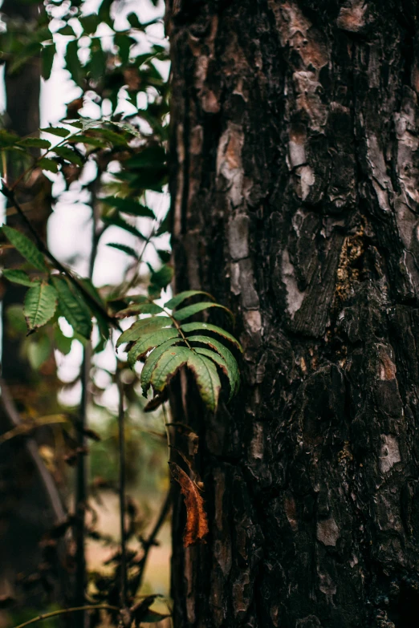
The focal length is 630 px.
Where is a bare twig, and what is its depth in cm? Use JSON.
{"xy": [123, 496], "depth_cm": 65.1}
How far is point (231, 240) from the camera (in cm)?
55.2
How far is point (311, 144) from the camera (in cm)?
53.0
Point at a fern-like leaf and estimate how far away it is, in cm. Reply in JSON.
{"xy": [179, 346], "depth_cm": 47.3}
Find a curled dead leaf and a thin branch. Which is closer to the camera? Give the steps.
Curled dead leaf: pixel (192, 507), depth ≈ 48.5 cm
Thin branch: pixel (83, 489), depth ≈ 81.5 cm
Compare the depths: 48.5 < 81.5
Answer: curled dead leaf
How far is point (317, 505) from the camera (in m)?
0.477
